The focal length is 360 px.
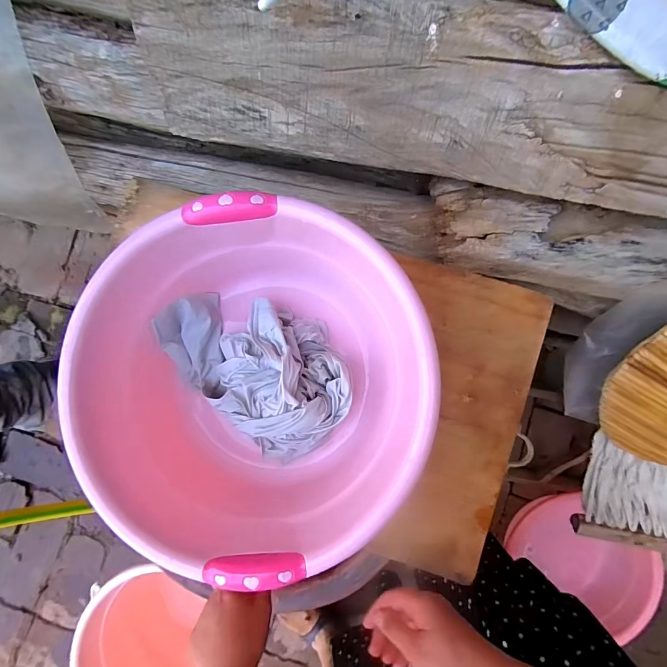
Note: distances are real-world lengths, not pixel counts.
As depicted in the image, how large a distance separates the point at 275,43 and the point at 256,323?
1.001 feet

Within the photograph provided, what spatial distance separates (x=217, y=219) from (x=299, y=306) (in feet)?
0.613

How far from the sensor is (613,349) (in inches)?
21.33

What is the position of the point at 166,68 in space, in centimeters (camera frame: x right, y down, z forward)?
(-18.2, -29.0, 39.7)

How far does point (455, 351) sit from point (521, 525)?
2.400 ft

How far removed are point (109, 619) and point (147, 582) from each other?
0.085 meters

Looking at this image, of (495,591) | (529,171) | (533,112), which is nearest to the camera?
(533,112)

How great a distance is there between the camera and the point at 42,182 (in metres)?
0.665

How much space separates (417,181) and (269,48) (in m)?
0.285

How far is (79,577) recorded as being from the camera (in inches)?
39.60

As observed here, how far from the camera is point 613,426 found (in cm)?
62.2

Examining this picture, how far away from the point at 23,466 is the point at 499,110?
1.379 meters

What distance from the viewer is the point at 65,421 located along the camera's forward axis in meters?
0.377

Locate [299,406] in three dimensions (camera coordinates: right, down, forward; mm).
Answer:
(-42, 89, 443)

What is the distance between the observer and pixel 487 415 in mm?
509

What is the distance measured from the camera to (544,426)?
3.258ft

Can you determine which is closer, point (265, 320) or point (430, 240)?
point (265, 320)

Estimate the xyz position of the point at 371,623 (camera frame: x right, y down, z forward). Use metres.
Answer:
(0.040, 0.304, 0.381)

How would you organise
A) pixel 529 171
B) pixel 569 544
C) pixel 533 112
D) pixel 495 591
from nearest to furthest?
pixel 533 112 → pixel 529 171 → pixel 495 591 → pixel 569 544

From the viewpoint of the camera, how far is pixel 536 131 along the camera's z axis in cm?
38.0

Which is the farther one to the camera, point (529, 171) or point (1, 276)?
point (1, 276)

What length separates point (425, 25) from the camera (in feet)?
1.100

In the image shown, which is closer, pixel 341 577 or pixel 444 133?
pixel 444 133
